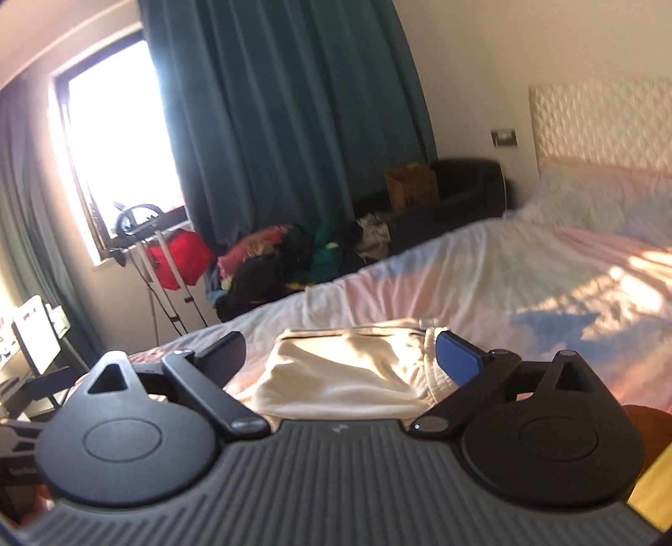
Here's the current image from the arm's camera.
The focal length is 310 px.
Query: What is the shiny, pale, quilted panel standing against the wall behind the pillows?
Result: A headboard
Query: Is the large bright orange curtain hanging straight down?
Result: The curtain is teal, not orange.
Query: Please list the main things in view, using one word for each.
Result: Bed, window, clothes, box, sofa
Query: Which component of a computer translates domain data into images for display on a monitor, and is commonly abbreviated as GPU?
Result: The graphics processing unit
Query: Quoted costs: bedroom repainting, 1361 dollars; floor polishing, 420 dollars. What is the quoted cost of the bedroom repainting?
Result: 1361 dollars
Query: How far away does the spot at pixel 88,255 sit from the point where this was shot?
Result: 152.8 cm
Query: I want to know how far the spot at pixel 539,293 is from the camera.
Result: 56.3 cm
